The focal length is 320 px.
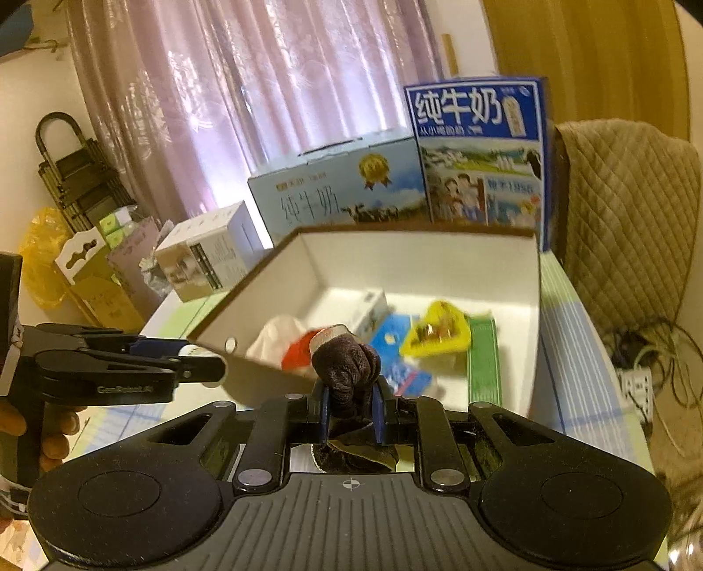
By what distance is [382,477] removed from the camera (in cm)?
5.8

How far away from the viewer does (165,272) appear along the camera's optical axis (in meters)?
0.593

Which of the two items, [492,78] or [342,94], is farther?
[342,94]

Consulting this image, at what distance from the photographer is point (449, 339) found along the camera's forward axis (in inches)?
12.46

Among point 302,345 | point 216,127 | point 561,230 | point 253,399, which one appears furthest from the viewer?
point 216,127

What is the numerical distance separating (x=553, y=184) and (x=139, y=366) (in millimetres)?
564

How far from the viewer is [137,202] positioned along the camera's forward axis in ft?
5.388

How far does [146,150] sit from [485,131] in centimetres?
176.2

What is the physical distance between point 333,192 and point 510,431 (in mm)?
477

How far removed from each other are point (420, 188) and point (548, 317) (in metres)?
0.276

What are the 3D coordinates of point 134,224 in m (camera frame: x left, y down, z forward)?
(0.995, -0.365, 1.240)

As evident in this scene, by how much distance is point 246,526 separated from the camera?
0.140 feet

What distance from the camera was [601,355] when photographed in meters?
0.298

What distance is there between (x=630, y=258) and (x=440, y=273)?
49.2cm

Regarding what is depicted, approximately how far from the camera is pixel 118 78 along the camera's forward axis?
111.1 cm

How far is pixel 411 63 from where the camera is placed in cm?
102.3

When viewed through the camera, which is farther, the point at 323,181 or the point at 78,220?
the point at 78,220

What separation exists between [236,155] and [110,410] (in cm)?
132.8

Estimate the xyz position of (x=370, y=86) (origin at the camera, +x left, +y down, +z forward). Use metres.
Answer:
(-0.080, -0.896, 1.137)

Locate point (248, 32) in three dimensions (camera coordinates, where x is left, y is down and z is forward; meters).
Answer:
(0.444, -1.173, 1.001)

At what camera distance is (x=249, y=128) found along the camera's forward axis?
1291 millimetres

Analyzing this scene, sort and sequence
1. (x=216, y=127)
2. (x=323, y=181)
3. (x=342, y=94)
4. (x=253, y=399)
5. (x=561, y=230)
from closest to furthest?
(x=253, y=399) < (x=323, y=181) < (x=561, y=230) < (x=342, y=94) < (x=216, y=127)

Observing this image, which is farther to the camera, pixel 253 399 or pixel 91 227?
pixel 91 227
